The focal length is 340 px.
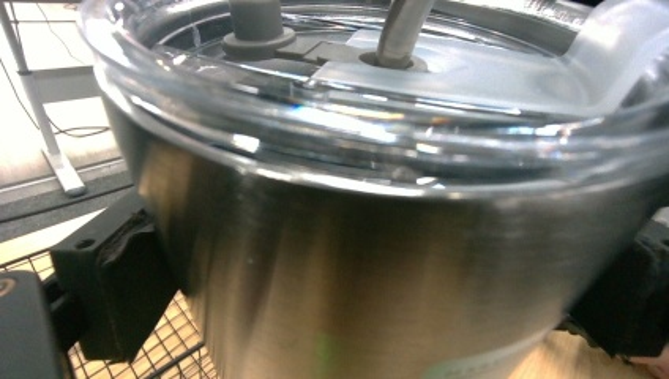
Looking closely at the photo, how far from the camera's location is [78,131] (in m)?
1.749

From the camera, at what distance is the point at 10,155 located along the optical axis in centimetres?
156.6

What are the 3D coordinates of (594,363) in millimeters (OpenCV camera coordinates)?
(247, 166, 324)

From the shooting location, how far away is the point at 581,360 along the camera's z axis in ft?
1.068

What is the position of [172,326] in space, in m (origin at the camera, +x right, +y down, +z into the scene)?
(-0.146, 0.123, 0.308)

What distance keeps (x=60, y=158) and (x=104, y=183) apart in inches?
12.07

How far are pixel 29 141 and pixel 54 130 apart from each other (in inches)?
5.21

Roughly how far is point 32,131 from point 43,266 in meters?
1.908

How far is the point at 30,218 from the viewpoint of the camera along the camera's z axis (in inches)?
50.28

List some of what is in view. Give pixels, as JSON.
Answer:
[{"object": "clear plastic lid", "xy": [379, 95]}, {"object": "tumbler", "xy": [379, 261]}]

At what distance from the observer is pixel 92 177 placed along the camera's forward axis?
1.539 m

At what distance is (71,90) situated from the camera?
1.581 metres

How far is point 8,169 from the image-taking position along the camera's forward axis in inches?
58.37

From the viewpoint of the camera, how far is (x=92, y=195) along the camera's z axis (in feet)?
4.700
